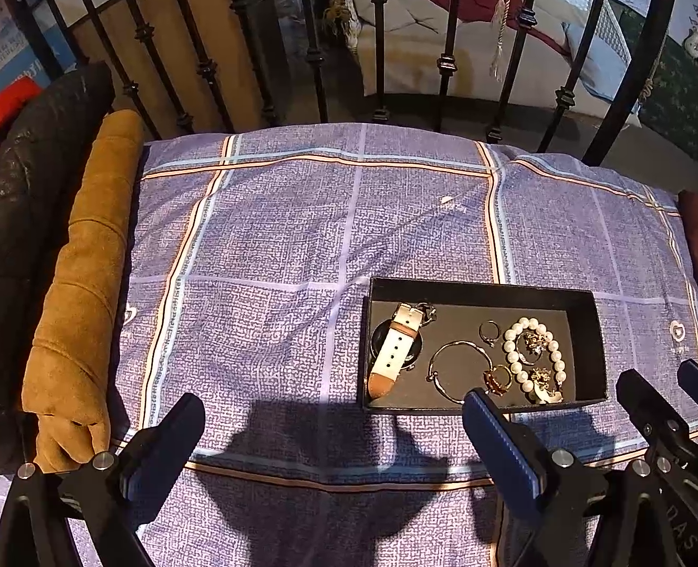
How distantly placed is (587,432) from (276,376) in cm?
27.7

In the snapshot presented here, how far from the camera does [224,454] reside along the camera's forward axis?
0.680 ft

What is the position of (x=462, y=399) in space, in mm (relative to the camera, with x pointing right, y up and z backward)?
(90, -89, -230)

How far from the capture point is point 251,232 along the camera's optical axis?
0.301 meters

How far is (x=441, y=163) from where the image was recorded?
0.338 m

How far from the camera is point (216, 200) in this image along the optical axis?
318 millimetres

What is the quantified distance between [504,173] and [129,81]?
77.7 centimetres

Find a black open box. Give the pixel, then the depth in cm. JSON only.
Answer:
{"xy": [592, 345], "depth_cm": 21.3}

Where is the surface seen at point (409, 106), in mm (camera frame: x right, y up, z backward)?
(246, 698, -1122)

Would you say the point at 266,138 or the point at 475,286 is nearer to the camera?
the point at 475,286

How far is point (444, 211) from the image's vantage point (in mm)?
289

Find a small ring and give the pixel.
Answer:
(489, 331)

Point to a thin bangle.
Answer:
(458,369)

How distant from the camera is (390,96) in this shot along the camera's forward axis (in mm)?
1111

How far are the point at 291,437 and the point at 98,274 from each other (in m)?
0.223

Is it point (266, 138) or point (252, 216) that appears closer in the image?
point (252, 216)

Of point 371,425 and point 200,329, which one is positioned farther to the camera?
point 200,329

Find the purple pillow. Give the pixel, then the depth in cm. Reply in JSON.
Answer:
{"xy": [281, 261], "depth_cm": 28.6}

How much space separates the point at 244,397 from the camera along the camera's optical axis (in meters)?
0.229

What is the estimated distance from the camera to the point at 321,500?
0.632 ft

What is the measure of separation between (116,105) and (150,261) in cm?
63.5

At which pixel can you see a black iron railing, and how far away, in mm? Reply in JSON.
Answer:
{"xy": [377, 35], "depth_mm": 411}

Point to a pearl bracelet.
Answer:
[534, 353]
